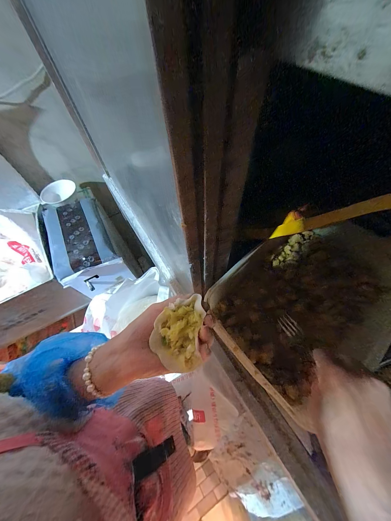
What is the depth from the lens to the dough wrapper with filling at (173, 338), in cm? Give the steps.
Edges: (179, 298), (179, 373)
Physical size across the line of sight: about 9.4 cm
Size in the image = 373 - 298 = 75 px
Focal length: about 190 px
Distance = focal length * physical size / size in the image = 190 * 9.4 / 75 = 23.8 cm
